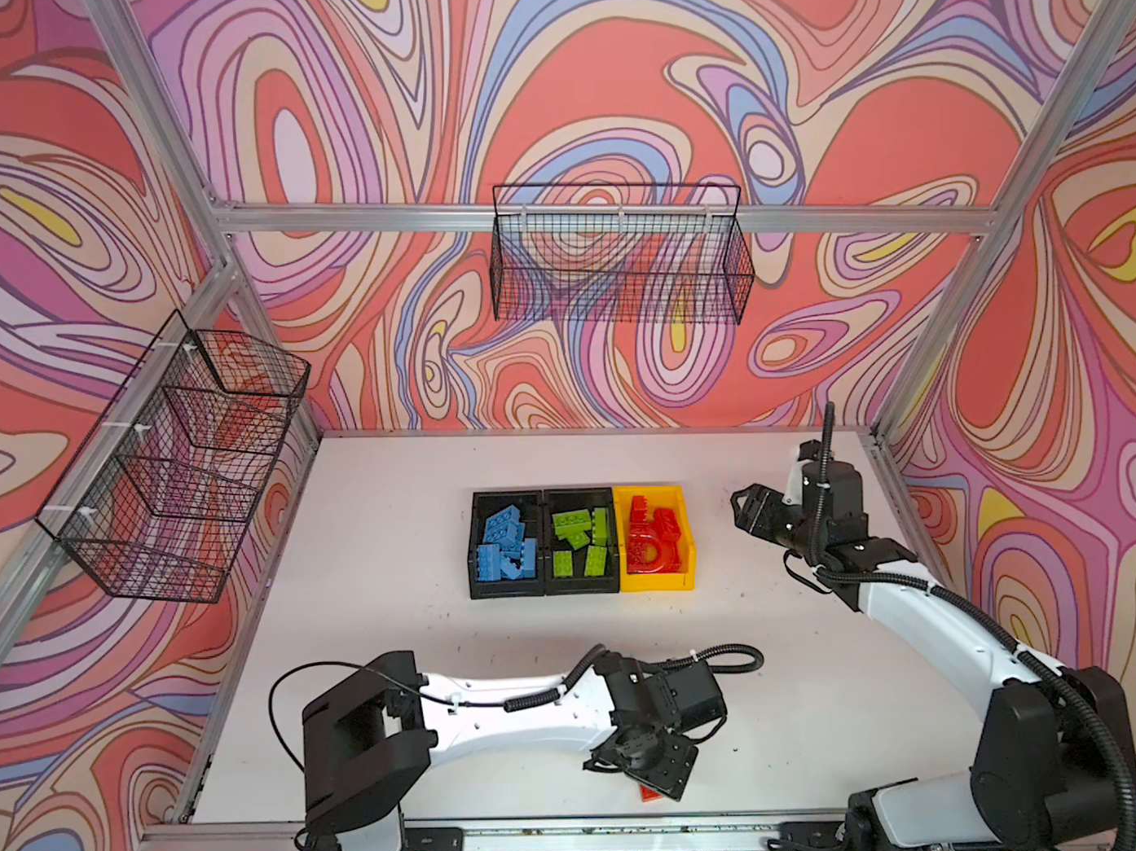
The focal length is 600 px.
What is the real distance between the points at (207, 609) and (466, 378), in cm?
59.9
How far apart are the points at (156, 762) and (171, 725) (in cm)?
4.9
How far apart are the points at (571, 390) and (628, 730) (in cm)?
79.6
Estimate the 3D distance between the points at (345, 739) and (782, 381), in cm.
102.6
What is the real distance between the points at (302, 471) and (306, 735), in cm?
86.7
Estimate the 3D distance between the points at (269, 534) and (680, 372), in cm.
84.2
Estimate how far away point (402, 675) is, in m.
0.454
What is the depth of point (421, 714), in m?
0.444
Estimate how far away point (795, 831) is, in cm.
76.5
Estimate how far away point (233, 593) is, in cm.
99.1
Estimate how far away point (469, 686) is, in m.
0.482
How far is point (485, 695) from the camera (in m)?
0.479
